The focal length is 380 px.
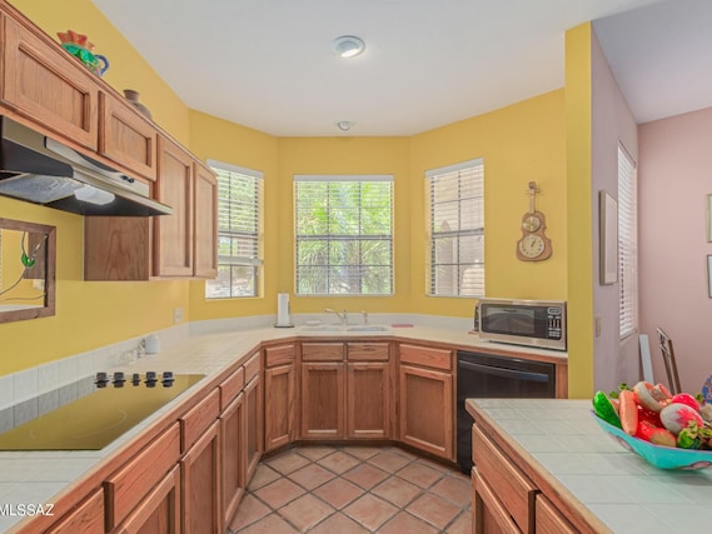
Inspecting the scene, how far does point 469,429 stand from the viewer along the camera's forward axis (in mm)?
2637

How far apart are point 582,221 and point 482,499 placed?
149cm

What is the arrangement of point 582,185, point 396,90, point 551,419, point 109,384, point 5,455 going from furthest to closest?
point 396,90, point 582,185, point 109,384, point 551,419, point 5,455

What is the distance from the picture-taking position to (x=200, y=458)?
5.68ft

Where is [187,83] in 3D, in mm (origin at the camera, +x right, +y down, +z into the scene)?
(-1214, -1321, 2702)

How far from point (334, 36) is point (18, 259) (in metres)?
1.92

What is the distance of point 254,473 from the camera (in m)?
2.65

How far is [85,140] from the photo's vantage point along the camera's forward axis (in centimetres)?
136

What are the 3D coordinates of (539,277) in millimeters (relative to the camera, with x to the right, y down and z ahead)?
(1393, 75, 2916)

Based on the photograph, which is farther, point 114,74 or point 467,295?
point 467,295

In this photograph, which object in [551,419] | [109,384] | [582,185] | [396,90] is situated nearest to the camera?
[551,419]

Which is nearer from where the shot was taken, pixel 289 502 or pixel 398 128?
pixel 289 502

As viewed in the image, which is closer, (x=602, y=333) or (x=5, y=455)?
(x=5, y=455)

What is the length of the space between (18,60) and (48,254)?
89cm

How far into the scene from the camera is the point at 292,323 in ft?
11.7

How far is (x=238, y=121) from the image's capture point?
3360mm

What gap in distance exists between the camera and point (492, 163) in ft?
10.5

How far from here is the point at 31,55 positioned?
3.68 feet

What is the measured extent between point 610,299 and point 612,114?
1.23m

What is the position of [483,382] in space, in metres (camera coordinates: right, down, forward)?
(0.85, 0.77, 2.56)

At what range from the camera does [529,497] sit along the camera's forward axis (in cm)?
103

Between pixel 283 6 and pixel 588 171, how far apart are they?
1812mm

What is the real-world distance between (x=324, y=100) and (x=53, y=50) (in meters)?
2.01
